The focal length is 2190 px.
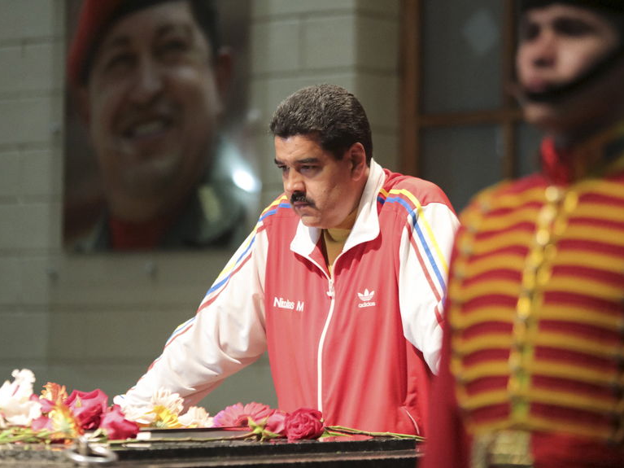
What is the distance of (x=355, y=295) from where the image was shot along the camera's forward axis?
504 cm

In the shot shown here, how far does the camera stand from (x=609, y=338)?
2356mm

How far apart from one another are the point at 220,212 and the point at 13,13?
1757 mm

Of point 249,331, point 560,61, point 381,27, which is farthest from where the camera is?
point 381,27

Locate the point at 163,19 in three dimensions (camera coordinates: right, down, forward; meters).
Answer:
(-0.69, -1.00, 10.17)

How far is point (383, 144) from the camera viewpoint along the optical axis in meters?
9.66

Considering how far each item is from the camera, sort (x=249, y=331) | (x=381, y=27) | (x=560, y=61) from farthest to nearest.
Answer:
(x=381, y=27), (x=249, y=331), (x=560, y=61)

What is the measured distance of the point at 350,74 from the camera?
9.55 meters

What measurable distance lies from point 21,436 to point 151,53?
6.39 meters

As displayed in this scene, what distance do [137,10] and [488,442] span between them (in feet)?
26.1

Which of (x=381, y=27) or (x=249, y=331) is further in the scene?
(x=381, y=27)

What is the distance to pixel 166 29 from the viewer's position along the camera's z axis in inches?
400

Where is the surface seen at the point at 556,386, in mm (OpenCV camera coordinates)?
(267, 166, 2397)

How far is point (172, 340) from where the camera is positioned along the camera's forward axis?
5.51 meters

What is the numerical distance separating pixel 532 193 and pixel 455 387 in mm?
261

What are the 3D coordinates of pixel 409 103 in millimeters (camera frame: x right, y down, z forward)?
(436, -581, 9782)

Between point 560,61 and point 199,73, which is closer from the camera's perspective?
point 560,61

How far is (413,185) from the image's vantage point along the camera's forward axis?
5.23 metres

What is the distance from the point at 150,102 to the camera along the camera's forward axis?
33.6ft

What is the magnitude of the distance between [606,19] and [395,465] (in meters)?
1.53

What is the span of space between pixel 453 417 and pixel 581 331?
353mm

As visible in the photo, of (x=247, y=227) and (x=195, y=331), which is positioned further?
(x=247, y=227)

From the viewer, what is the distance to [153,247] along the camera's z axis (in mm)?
10444
